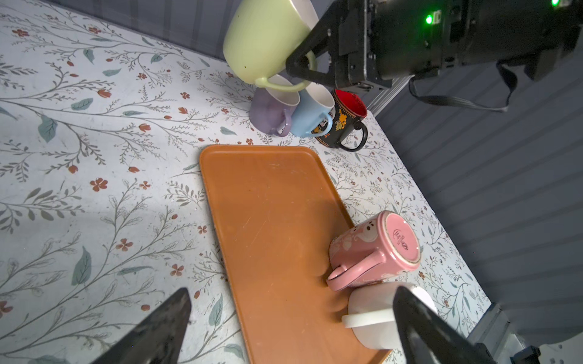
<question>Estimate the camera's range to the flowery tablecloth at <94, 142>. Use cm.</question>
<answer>~26.8 cm</answer>
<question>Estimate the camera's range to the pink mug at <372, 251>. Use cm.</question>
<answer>~29.0 cm</answer>
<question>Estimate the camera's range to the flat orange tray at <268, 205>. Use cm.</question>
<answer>~35.2 cm</answer>
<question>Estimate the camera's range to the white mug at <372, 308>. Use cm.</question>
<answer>~29.1 cm</answer>
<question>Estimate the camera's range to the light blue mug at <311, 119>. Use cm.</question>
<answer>~45.2 cm</answer>
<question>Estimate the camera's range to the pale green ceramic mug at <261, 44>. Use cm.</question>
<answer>~22.0 cm</answer>
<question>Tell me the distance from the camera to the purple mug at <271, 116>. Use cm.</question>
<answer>~40.9 cm</answer>
